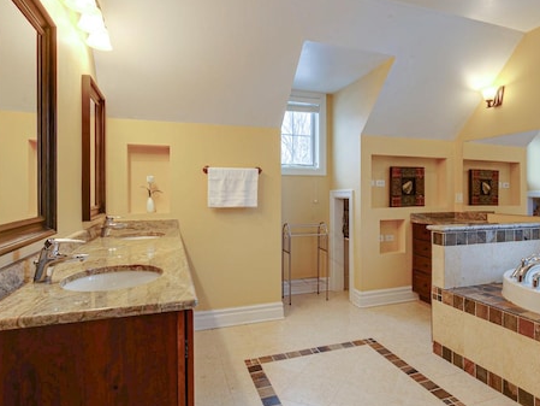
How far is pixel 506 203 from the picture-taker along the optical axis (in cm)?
322

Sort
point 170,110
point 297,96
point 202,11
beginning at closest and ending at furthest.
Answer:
point 202,11
point 170,110
point 297,96

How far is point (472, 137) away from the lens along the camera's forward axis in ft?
12.0

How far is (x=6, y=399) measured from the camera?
1.00 meters

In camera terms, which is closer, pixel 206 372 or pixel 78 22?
pixel 78 22

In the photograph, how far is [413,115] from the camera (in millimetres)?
3520

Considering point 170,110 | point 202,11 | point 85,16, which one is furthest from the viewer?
point 170,110

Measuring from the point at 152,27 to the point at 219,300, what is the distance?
225 centimetres

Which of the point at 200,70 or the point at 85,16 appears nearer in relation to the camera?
the point at 85,16

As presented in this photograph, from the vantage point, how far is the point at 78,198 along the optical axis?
2.18 meters

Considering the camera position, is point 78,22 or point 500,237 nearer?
point 78,22

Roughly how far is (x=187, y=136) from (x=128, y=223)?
860 millimetres

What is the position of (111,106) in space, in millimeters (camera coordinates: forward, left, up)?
(2978, 1240, 770)

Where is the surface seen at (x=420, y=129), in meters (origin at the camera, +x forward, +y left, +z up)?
(3.68, -1.62, 0.79)

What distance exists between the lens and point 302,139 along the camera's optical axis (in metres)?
4.23

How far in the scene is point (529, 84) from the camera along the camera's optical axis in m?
2.95

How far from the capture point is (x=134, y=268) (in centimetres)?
165

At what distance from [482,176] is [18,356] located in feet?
12.6

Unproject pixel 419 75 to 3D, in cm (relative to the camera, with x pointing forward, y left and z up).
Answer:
(318, -140, 119)

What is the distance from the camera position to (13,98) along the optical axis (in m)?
1.30

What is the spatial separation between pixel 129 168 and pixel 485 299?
291 cm

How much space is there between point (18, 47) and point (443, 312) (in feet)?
8.93

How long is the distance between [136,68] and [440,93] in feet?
9.02
